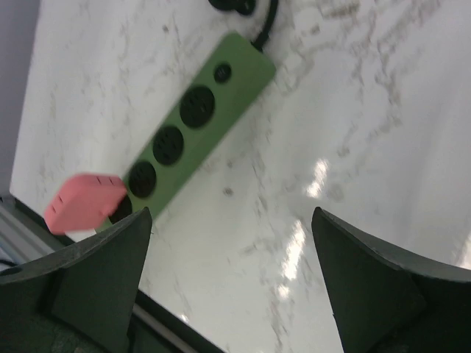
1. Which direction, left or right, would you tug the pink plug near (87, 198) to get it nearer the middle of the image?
right
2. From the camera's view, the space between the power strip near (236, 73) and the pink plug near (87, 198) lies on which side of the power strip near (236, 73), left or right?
left
